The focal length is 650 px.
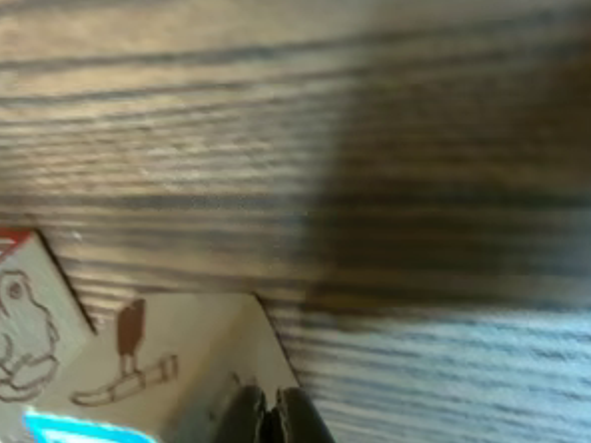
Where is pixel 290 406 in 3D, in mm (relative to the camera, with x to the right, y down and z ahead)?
(-1, 24, 86)

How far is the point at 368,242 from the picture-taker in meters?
0.093

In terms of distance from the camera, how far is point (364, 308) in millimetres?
100

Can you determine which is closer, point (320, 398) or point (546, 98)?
point (546, 98)

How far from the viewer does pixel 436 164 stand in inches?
3.19

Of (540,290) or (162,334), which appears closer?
(540,290)

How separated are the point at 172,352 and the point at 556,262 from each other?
0.188 ft

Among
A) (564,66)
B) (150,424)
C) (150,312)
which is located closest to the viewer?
(564,66)

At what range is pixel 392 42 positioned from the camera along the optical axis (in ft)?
0.244

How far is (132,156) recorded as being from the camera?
4.06 inches

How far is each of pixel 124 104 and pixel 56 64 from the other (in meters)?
0.013

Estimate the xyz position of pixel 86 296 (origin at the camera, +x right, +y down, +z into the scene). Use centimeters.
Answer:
(-4.3, 1.5, 13.2)

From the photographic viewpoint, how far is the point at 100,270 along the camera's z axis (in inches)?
4.91

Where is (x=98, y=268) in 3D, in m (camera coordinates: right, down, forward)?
(-0.038, 0.009, 0.124)

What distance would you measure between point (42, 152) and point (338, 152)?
2.23 inches

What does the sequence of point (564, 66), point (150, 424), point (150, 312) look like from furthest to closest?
point (150, 312), point (150, 424), point (564, 66)

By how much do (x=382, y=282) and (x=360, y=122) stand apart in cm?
2.6

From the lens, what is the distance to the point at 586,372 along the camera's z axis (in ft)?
0.294

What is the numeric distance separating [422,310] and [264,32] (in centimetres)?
4.5

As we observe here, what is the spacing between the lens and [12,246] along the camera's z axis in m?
0.123

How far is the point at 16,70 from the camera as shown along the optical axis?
0.103 m

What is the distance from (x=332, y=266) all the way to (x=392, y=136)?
2.5 cm

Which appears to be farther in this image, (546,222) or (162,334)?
(162,334)
